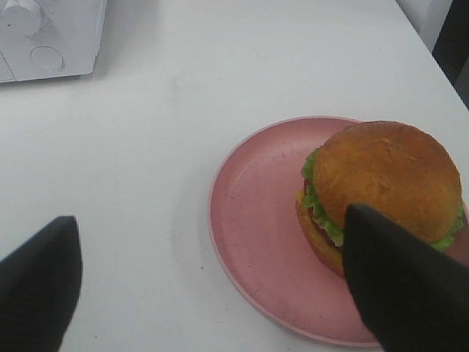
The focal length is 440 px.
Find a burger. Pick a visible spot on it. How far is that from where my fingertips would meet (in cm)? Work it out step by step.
Where the fingertips would meet: pixel (223, 272), depth ≈ 11.6 cm
Burger: pixel (385, 180), depth ≈ 26.4 cm
Ahead = object depth − fingertip depth = 26.4 − 11.6 = 14.8 cm
Right of the fingertips ≈ 10.4 cm
Down from the fingertips ≈ -0.5 cm
Total distance = √(ahead² + right² + down²) = √(14.8² + 10.4² + (-0.5)²) = 18.1 cm
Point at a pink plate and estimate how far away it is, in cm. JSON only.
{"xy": [258, 229], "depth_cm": 37.8}
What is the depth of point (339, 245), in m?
0.294
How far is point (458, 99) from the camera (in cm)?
47.5
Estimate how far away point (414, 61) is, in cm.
52.2
